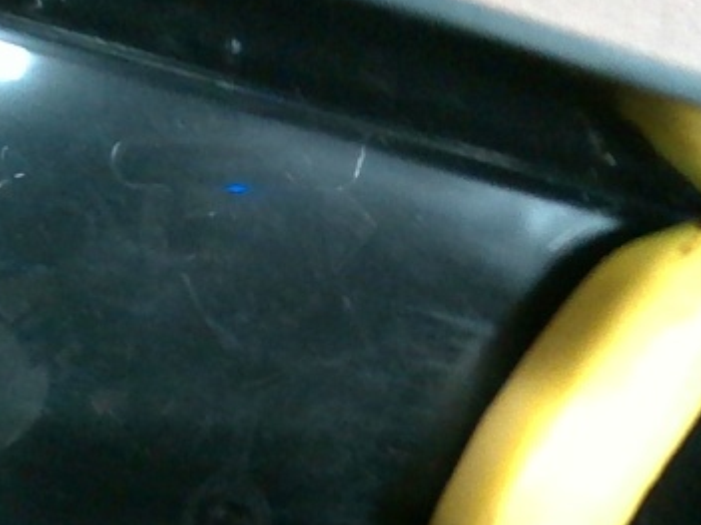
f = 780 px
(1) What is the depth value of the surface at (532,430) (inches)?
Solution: ~7.0 in
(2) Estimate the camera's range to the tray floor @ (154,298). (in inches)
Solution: ~7.6 in
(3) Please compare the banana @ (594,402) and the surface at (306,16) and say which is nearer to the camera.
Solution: The surface at (306,16)
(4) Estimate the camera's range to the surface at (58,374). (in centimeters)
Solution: ~19.4 cm
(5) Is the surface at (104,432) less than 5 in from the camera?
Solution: No
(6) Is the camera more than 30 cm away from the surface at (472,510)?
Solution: No
